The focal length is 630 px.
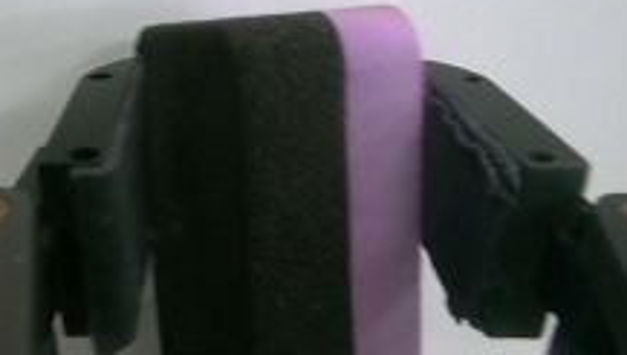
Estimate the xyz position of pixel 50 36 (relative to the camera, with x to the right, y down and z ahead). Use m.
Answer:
(-0.047, -0.025, 0.106)

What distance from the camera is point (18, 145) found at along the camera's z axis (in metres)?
0.107

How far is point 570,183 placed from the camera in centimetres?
8.5

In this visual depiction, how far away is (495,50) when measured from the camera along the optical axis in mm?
164

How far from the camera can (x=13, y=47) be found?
4.06 inches

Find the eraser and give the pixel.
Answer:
(293, 258)

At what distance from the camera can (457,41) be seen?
0.157m

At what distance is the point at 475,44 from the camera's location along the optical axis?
0.524 ft

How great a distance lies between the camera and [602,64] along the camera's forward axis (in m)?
0.187

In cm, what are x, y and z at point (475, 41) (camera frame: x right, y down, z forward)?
(3.9, -3.4, 16.0)

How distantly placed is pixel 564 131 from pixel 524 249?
0.108 metres

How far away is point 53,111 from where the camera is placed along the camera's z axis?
0.109 metres

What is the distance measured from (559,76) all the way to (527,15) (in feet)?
0.069
